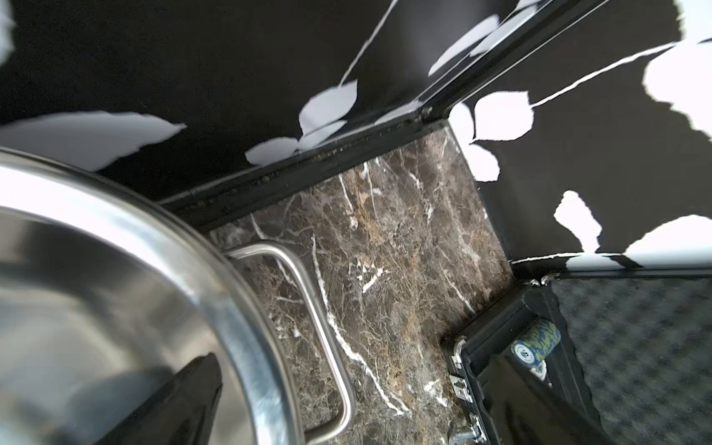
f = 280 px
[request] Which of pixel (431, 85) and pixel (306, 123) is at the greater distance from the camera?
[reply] pixel (431, 85)
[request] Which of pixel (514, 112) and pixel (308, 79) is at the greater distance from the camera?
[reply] pixel (514, 112)
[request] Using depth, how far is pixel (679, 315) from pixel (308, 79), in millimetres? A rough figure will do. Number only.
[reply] 486
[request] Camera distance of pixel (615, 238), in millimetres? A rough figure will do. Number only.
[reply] 381
